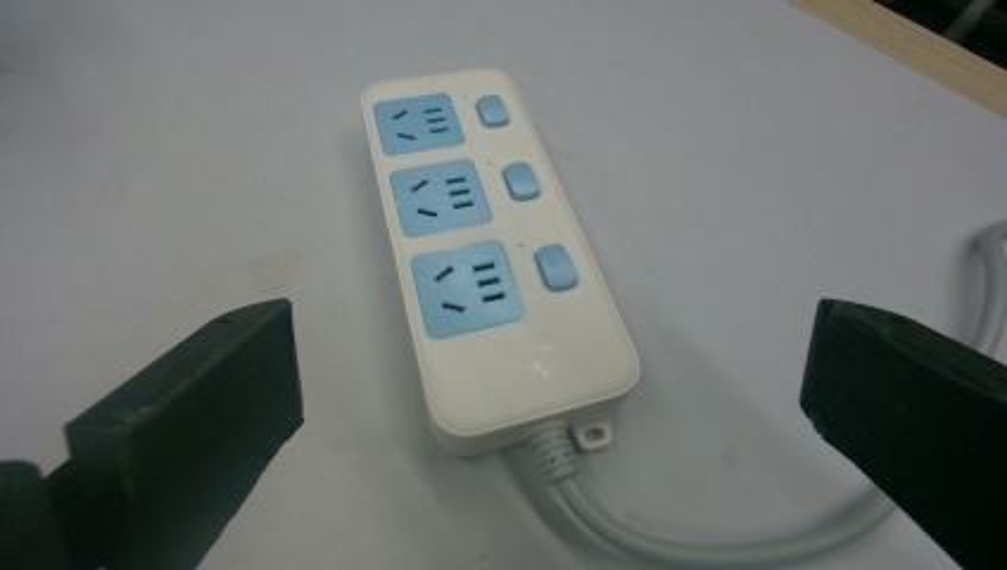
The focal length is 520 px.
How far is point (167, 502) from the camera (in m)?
0.061
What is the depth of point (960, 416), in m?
0.065
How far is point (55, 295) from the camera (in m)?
0.199
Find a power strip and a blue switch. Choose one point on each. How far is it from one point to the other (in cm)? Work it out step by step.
Power strip: at (526, 352), depth ≈ 16.7 cm
Blue switch: at (554, 262), depth ≈ 18.3 cm
Difference in the image plane ≈ 3.2 cm
Depth difference = 18.3 − 16.7 = 1.6 cm
Straight-line distance = √(difference in the image plane² + depth difference²) = √(3.2² + 1.6²) = 3.6 cm
